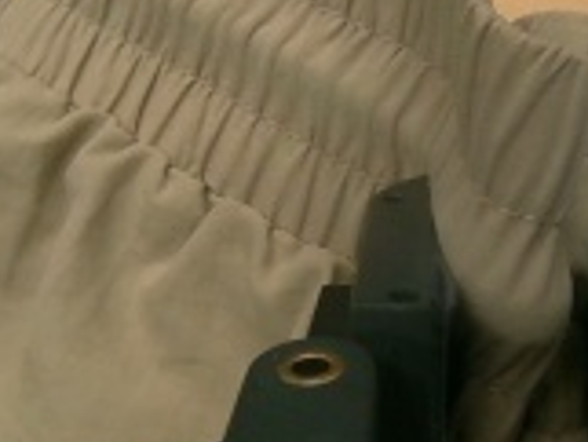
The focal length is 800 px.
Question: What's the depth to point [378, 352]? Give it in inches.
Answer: About 3.0in

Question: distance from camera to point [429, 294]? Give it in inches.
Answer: About 3.0in

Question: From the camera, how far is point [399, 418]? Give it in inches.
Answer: About 3.0in

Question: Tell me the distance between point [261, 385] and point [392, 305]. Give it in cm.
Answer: About 1.5cm

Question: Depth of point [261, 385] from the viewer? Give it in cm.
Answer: About 7.0cm

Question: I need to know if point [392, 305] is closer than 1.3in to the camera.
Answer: No

